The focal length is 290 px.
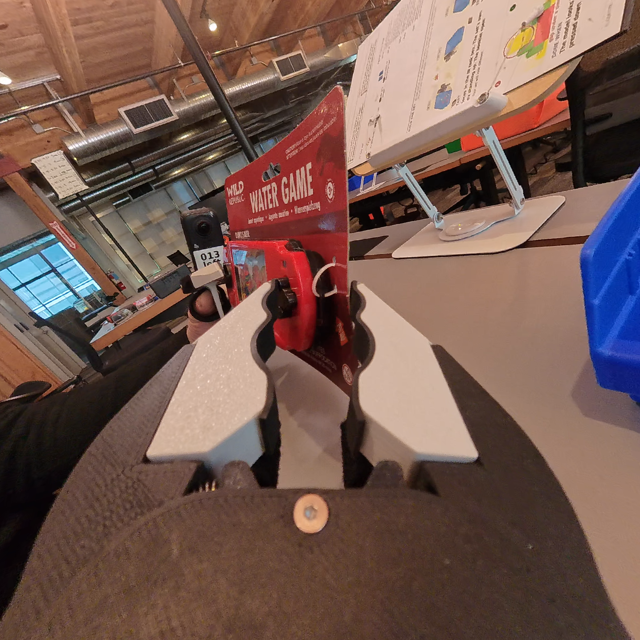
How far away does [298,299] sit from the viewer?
148 millimetres

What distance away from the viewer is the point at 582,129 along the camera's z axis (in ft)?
3.381

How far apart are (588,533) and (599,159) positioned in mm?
1425

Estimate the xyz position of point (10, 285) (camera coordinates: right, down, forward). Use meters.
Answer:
(-5.261, -0.593, 4.858)

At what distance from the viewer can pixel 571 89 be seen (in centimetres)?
98.7

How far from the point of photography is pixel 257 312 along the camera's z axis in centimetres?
10.7

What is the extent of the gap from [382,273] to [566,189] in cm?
263.2

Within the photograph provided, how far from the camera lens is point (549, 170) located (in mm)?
2743

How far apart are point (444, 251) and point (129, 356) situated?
0.756 metres

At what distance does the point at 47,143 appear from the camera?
12.963 ft

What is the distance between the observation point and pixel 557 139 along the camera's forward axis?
312.9 cm

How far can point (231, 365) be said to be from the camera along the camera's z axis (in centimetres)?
8.4

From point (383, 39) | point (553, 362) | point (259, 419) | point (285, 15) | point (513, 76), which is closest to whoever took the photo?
point (259, 419)

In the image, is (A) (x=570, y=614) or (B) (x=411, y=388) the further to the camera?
(B) (x=411, y=388)

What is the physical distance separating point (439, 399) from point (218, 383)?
58 millimetres

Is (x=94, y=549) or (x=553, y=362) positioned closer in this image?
(x=94, y=549)

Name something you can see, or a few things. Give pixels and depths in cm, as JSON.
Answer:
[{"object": "red carded toy", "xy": [291, 276], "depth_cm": 14.9}, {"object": "blue bin", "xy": [630, 302], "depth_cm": 17.1}]

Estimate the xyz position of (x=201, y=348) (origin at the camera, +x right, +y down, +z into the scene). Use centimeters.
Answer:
(-3.7, 0.9, 9.0)
